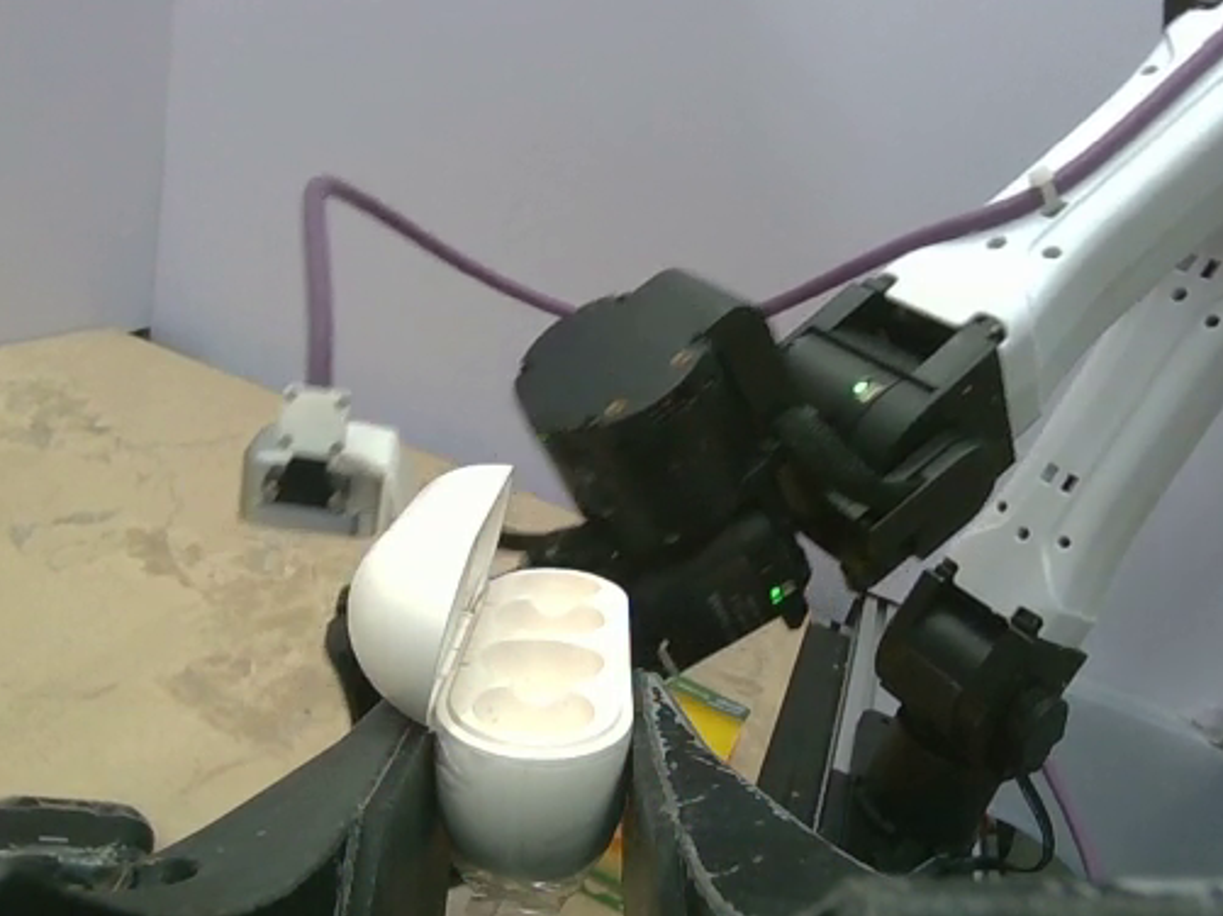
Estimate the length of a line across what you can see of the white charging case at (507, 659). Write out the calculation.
Physical size ≈ 5.1 cm
Opposite edges: (419, 493), (606, 844)
Size in pixels = √((606 - 419)² + (844 - 493)²) = 398 px
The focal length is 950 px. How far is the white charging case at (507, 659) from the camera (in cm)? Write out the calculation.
Depth = focal length × physical size / size in pixels = 950 × 5.1 / 398 = 12.2 cm
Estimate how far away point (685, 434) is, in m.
0.251
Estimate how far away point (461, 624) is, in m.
0.118
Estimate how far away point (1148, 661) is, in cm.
72.7
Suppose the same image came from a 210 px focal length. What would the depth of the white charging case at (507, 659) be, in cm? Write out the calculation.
Depth = focal length × physical size / size in pixels = 210 × 5.1 / 398 = 2.7 cm
